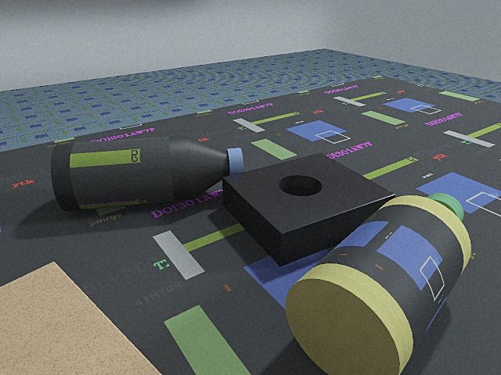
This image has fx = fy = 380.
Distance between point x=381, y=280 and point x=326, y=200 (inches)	5
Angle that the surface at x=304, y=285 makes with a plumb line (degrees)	0
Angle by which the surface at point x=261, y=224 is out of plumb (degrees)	0
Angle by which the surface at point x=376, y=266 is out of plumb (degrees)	81
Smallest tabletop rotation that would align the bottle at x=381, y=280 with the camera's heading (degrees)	42
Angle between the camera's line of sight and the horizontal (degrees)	29
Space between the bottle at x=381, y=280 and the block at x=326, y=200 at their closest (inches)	1
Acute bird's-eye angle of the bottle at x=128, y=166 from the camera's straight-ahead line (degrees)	80
